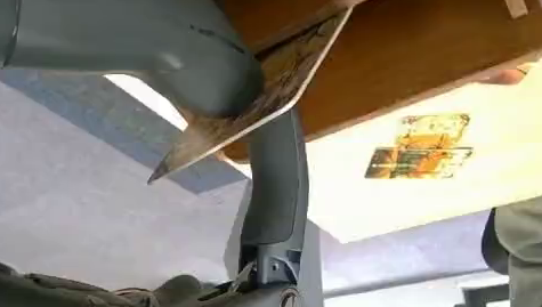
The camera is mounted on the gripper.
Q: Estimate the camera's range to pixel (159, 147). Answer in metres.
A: 1.960 metres, roughly.
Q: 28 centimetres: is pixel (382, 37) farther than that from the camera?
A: no
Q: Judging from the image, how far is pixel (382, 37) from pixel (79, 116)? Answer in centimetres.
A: Just about 177.9 centimetres.
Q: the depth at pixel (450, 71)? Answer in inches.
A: Roughly 5.4 inches.
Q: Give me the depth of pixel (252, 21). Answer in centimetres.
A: Its depth is about 15.2 centimetres.
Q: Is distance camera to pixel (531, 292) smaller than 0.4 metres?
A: no
